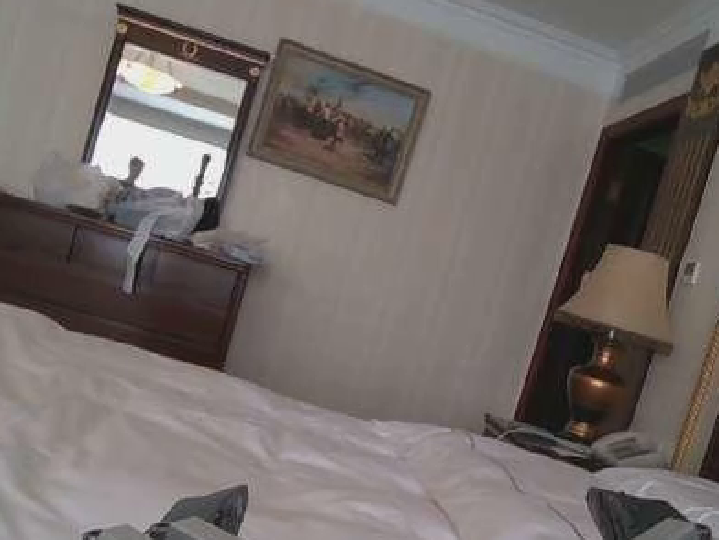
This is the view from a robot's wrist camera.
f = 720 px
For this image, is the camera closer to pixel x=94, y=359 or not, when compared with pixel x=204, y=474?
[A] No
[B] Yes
[A] No
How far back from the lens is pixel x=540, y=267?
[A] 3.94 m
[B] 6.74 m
[A] 3.94 m
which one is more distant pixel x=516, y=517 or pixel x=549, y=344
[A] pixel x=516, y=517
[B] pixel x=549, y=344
[B] pixel x=549, y=344
